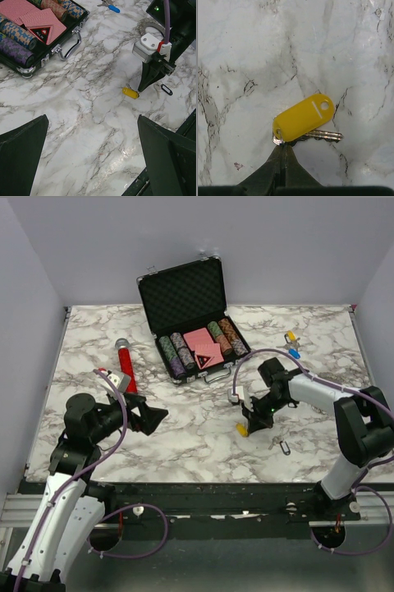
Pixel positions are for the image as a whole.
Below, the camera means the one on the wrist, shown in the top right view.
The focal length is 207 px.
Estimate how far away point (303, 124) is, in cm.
14.7
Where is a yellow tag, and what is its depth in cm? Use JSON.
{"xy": [304, 119], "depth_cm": 14.7}
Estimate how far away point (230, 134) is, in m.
0.173
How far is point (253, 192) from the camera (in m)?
0.072
